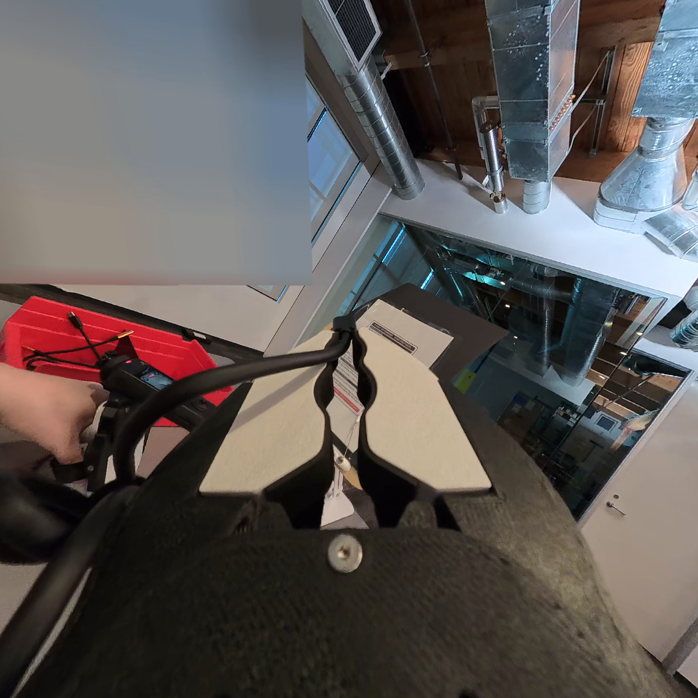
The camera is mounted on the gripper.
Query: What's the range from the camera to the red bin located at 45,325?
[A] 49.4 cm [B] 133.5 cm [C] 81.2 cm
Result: [A]
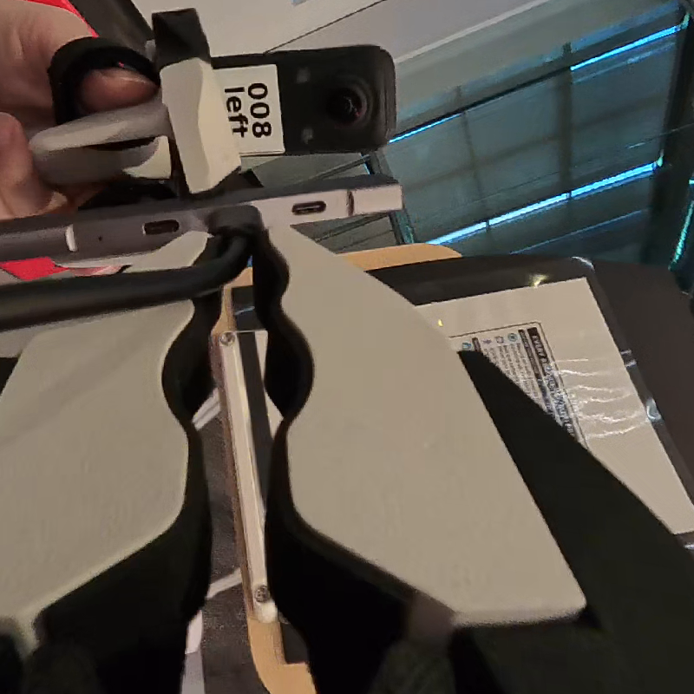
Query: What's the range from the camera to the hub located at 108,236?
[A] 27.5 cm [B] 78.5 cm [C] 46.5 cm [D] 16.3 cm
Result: [D]
